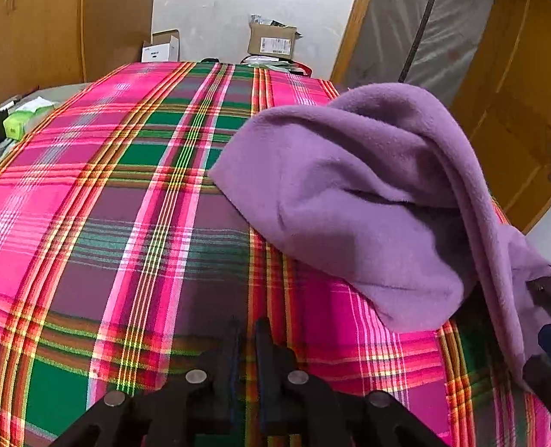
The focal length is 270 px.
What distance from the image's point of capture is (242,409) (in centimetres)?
9.1

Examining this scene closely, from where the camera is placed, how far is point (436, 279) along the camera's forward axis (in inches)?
5.24

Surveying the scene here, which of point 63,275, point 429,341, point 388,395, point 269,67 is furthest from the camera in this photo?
point 269,67

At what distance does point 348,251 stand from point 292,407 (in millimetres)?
90

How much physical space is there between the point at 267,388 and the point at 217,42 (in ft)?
4.657

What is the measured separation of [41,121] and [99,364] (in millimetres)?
318

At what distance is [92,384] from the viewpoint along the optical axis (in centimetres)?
7.9

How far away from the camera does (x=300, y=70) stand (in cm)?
106.4

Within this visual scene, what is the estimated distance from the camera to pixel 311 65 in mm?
1145

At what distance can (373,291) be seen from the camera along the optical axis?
0.143 meters

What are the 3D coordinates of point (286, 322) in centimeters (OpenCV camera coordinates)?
(0.6, 4.9, 12.6)

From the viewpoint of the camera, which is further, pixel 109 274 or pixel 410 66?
pixel 410 66

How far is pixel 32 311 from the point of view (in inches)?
3.51

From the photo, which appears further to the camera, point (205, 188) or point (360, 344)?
point (205, 188)

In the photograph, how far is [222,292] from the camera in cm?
12.9

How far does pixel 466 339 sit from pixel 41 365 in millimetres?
263

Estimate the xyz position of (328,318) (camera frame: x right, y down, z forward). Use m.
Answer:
(0.029, 0.050, 0.133)
